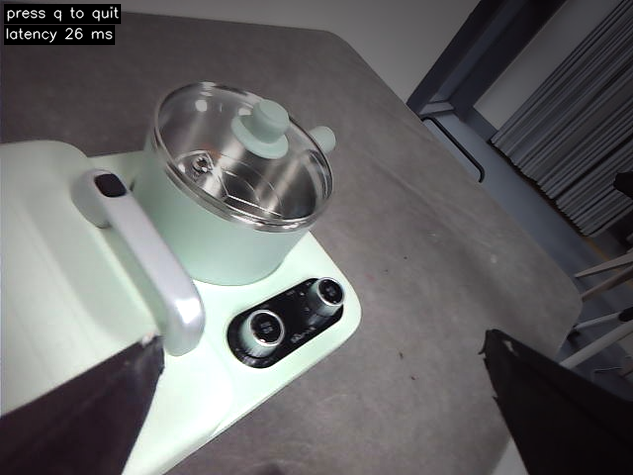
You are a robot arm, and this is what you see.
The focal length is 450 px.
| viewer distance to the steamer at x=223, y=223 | 0.325 m |
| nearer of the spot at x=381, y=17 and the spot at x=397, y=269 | the spot at x=397, y=269 |
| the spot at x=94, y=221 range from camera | 0.320 m |
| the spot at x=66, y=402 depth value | 0.087 m |
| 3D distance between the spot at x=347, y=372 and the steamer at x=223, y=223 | 0.231 m |
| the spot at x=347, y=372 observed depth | 0.469 m |
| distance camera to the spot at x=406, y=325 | 0.560 m |
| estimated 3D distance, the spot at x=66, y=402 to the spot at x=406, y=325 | 0.503 m |
